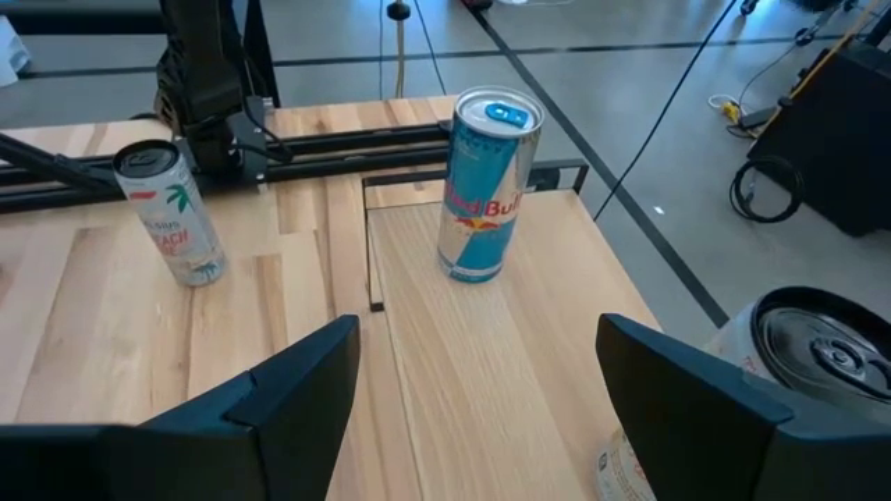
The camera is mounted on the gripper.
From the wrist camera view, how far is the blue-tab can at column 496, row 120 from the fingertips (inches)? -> Approximately 7.1 in
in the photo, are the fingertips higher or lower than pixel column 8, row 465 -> Higher
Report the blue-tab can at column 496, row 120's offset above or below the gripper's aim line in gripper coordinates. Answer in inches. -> 1.4 in up
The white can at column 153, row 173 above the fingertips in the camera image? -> Yes
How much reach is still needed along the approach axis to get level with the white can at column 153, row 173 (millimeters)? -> Approximately 292 mm
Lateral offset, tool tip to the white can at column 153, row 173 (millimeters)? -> 259 mm to the left
